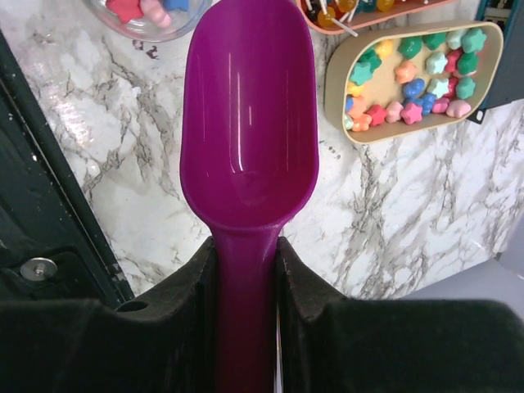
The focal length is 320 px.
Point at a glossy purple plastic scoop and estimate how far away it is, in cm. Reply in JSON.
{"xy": [250, 157], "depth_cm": 14.5}
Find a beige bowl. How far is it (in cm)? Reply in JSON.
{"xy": [382, 90], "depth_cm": 34.8}
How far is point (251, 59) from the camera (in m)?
0.15
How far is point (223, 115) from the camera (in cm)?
14.7
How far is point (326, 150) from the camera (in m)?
0.37
